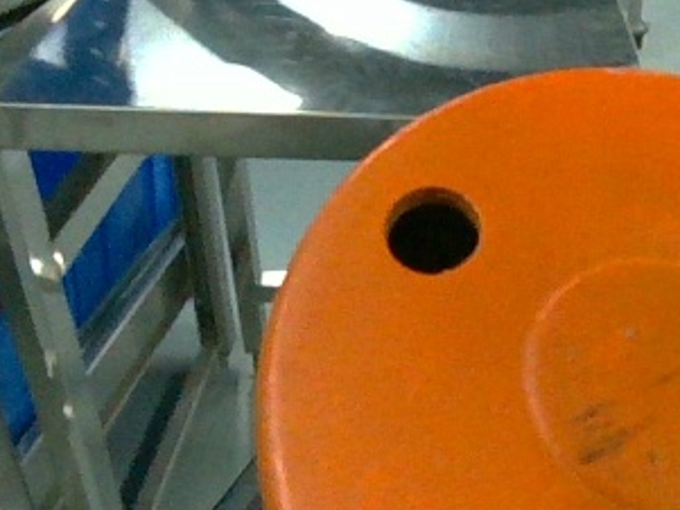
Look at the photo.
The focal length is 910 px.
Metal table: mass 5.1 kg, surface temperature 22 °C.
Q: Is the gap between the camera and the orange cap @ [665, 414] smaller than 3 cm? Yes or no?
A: No
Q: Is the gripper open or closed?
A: Can't tell, no gripper is visible
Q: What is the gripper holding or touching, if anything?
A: Nothing that can be seen
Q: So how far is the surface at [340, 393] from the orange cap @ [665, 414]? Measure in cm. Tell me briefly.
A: Best guess: 3 cm.
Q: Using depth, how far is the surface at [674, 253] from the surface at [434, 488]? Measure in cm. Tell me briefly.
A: Best guess: 3 cm.
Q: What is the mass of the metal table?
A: The metal table has a mass of 5.1 kg.
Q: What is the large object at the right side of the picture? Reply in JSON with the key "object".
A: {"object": "round orange disc with a hole in it"}
